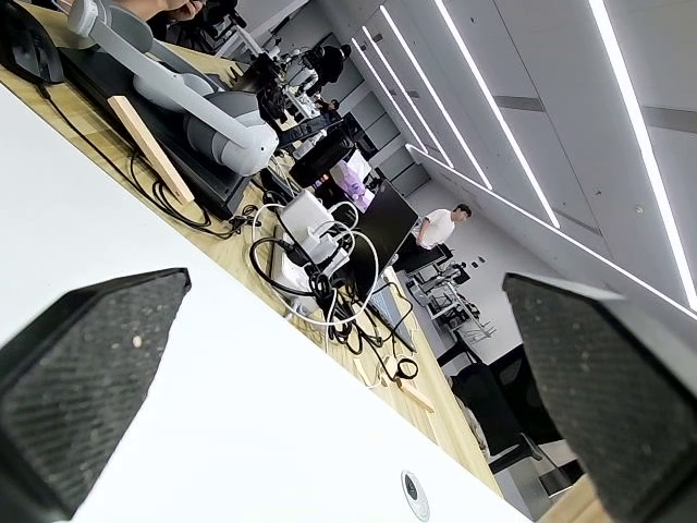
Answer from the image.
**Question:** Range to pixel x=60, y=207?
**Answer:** ~10 inches

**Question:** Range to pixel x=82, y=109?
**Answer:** ~15 inches

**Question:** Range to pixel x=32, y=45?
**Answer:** ~13 inches

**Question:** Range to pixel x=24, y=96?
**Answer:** ~12 inches

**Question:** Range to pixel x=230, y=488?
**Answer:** ~9 inches

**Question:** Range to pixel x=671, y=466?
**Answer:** ~2 inches

